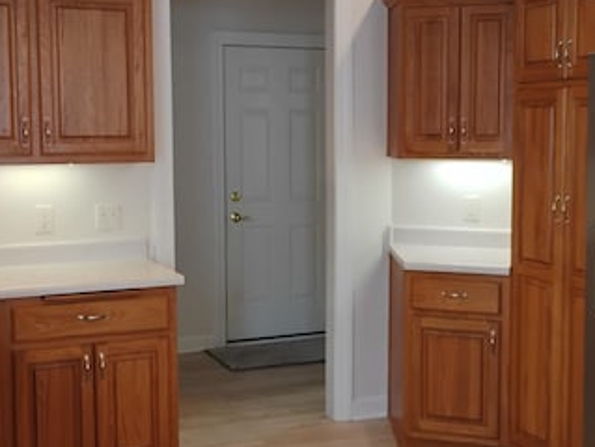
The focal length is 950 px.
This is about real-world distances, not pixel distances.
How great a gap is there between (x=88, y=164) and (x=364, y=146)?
1359 millimetres

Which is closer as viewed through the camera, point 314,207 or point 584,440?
point 584,440

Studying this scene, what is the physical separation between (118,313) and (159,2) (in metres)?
1.42

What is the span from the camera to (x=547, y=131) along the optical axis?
3.82 m

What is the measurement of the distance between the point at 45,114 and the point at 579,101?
84.2 inches

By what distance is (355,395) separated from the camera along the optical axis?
486 cm

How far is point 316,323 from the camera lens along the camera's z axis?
662 centimetres

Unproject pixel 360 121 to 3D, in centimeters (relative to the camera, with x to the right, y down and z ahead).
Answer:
(32, -50, 468)

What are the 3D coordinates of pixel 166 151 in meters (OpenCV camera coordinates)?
(-0.59, -0.33, 4.32)

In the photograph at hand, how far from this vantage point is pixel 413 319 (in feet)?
14.2

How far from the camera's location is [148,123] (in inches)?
161

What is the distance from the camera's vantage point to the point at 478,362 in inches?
166

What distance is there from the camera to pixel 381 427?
474 cm

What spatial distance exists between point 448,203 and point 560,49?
117cm

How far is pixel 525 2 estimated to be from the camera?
12.9 feet

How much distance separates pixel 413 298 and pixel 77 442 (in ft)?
5.19

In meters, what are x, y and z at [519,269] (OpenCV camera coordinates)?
(0.96, 0.20, 4.05)

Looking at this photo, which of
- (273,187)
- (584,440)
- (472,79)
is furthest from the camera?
(273,187)

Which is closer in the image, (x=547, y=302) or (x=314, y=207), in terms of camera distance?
(x=547, y=302)

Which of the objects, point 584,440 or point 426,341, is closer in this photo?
point 584,440

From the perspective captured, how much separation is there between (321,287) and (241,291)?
1.94 ft

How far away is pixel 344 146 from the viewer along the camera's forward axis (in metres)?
4.66

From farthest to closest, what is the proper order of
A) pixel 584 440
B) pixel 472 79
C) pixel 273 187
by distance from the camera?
pixel 273 187
pixel 472 79
pixel 584 440
